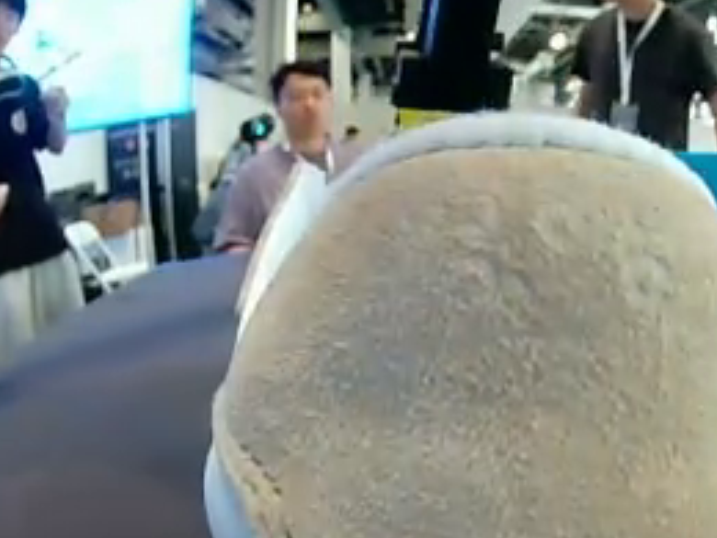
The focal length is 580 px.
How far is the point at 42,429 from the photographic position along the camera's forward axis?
0.982ft

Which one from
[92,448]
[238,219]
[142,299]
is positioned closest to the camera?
[92,448]

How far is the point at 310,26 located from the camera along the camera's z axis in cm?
675.0

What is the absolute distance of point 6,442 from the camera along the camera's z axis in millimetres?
286

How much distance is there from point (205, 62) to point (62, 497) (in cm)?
566.2

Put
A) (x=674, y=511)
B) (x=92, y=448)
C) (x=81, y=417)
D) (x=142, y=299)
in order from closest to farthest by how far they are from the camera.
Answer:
(x=674, y=511)
(x=92, y=448)
(x=81, y=417)
(x=142, y=299)

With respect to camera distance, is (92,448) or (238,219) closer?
(92,448)

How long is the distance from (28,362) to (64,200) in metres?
4.04

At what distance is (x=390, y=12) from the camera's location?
6.69 metres

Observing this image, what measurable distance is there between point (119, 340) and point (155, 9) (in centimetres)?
205.6

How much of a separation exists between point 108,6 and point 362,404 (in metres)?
2.47

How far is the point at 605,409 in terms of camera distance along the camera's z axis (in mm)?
50

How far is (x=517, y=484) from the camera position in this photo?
0.163 feet

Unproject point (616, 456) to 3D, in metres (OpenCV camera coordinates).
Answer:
(0.024, 0.017, 0.049)

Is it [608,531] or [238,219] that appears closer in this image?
[608,531]

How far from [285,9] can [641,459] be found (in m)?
5.79

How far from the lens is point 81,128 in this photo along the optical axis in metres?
2.06

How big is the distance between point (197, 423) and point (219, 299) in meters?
0.31

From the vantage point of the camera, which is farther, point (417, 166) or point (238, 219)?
point (238, 219)

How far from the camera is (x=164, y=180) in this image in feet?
15.01

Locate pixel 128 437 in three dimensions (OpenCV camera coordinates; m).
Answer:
(-0.122, 0.078, 0.276)

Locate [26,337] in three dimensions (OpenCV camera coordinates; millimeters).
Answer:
(-958, 128, 1462)

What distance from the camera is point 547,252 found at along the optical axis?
53 mm
